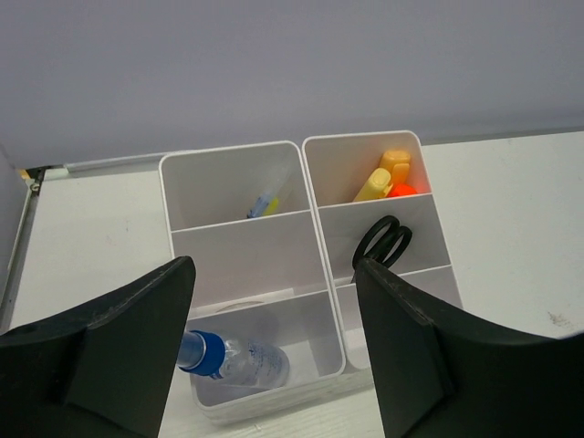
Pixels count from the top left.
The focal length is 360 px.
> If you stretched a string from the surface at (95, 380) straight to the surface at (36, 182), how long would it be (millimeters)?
415 millimeters
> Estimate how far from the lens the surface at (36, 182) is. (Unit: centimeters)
40.1 centimeters
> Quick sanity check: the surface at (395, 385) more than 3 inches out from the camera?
yep
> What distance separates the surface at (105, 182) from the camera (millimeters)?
390 millimeters
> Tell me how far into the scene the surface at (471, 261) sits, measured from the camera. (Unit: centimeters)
37.2 centimeters
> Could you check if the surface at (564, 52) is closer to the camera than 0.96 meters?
yep
